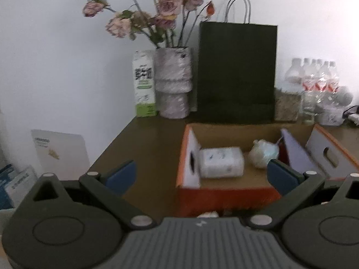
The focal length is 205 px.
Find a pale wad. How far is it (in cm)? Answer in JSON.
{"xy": [263, 153], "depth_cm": 39.5}
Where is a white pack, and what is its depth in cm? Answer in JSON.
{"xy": [222, 162], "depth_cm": 38.0}
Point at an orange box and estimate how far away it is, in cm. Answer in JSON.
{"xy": [226, 197], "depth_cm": 26.7}
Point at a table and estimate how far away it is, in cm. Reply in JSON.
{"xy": [149, 146], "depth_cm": 51.7}
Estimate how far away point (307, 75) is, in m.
0.699
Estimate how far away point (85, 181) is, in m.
0.080
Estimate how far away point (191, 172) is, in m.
0.347
